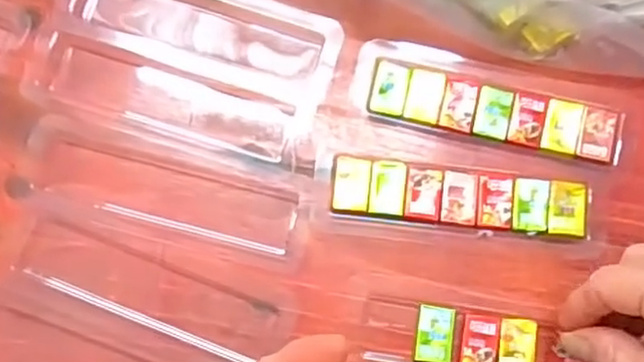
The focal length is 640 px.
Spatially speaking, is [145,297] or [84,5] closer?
[145,297]

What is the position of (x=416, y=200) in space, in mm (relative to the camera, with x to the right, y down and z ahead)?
(45, 10, 304)

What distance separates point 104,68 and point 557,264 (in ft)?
0.794

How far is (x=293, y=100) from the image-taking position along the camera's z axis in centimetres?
32.1

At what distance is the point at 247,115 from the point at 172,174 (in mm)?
47

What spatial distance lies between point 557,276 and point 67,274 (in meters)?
0.231

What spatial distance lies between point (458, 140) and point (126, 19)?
17.8 cm

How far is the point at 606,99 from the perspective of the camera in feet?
1.037

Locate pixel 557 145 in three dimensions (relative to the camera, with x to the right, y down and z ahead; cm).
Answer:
(11.5, -1.7, 30.9)

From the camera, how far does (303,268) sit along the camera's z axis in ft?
0.991

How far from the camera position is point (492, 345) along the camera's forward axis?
28.5 centimetres

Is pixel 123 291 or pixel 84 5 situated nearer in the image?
pixel 123 291

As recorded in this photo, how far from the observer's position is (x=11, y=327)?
0.994 feet

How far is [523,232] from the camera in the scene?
0.985 ft

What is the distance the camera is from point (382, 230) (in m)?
0.303

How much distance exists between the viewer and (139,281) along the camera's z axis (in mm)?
306

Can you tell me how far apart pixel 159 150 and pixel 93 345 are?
9.9cm

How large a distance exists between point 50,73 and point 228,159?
0.099 metres

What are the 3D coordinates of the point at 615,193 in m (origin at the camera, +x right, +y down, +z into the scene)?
(0.141, 0.006, 0.303)

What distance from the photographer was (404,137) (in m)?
0.318
